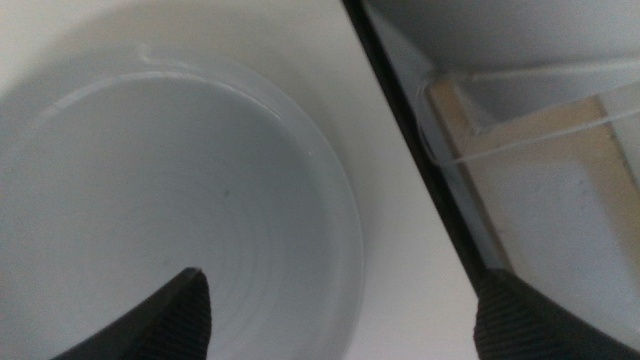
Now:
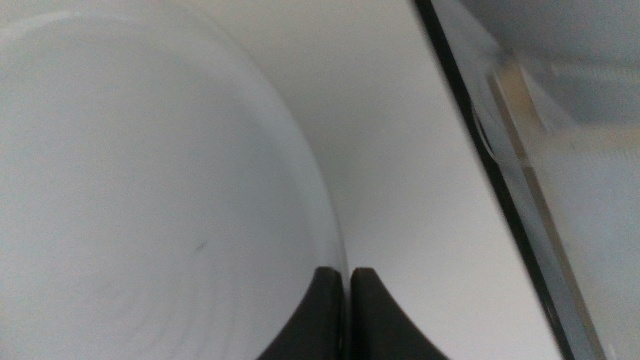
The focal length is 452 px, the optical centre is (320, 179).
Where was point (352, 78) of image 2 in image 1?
[279, 14]
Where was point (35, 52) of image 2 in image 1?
out of view
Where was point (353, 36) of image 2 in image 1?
out of view
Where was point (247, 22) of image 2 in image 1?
out of view
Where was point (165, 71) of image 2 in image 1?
out of view
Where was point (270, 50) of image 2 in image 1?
out of view
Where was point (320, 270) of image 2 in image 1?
on the gripper
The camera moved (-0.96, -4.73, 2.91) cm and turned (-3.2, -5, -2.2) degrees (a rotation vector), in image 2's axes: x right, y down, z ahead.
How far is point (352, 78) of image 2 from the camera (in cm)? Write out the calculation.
In image 1: (279, 14)
Lens distortion: small
Corrected for the turn = (279, 14) rotated by (3.2, 5, 2.2) degrees = (325, -15)
Disparity in y = -15 - 78 = -93 px
Pixels from centre = -15 - 179 = -194 px
Depth = (focal length × move down - pixels from centre × move ahead) / disparity = (452 × (-4.73) - (-194) × 2.91) / (-93) = (-2137.96 - (-564.54)) / (-93) = -1573.42 / (-93) = 16.9 cm
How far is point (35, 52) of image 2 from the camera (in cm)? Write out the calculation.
In image 1: out of view, so can't triangulate
Depth ≈ 15.2 cm
